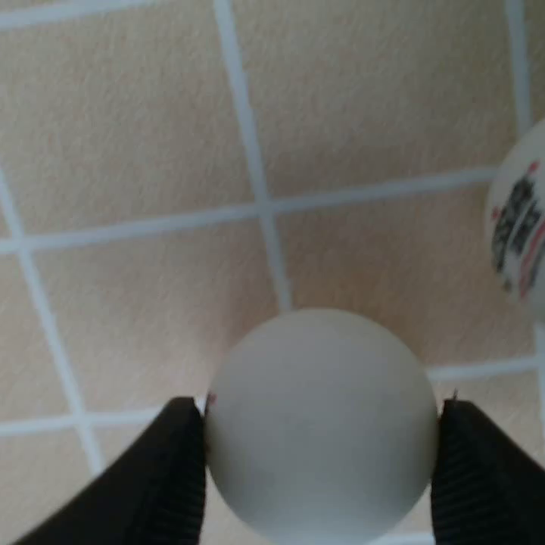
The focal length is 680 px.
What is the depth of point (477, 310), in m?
0.13
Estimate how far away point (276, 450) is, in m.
0.10
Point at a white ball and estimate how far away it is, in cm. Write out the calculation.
Location: (321, 411)
Edge pixels: (207, 427), (437, 427)
Apparent size = 437 - 207 = 230 px
True size ~ 3.6 cm
Depth = focal length * true size / apparent size = 680 * 3.6 / 230 = 10.6 cm
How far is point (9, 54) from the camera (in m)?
0.12
